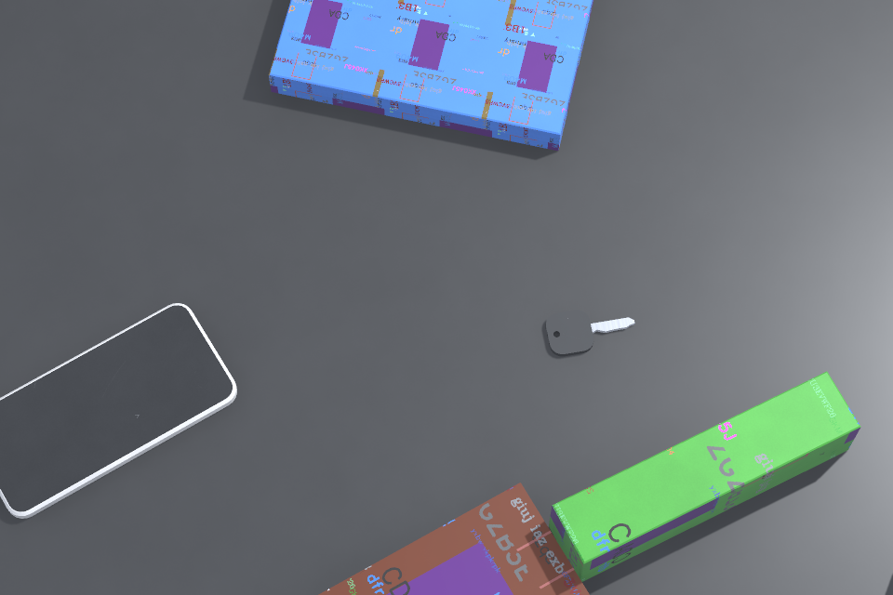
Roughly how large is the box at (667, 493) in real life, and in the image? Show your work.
Actual span ≈ 18.0 cm
Opposite edges: (560, 546), (847, 405)
Span in pixels = √((847 − 560)² + (546 − 405)²) = 320 px
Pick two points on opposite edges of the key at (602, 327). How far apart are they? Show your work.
Actual span ≈ 5.1 cm
Opposite edges: (548, 336), (633, 322)
Span in pixels = √((633 − 548)² + (336 − 322)²) = 86 px
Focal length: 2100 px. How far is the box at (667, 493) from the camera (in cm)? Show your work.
Depth = focal length × actual span / span in pixels = 2100 × 18.0 / 320 = 118.1 cm
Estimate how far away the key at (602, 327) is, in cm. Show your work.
Depth = focal length × actual span / span in pixels = 2100 × 5.1 / 86 = 124.5 cm
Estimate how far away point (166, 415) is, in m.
1.216
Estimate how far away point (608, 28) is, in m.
1.322
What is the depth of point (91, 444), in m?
1.209
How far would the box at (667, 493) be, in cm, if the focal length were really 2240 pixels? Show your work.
Depth = focal length × actual span / span in pixels = 2240 × 18.0 / 320 = 126.0 cm
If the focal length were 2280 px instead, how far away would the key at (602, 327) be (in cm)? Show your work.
Depth = focal length × actual span / span in pixels = 2280 × 5.1 / 86 = 135.2 cm
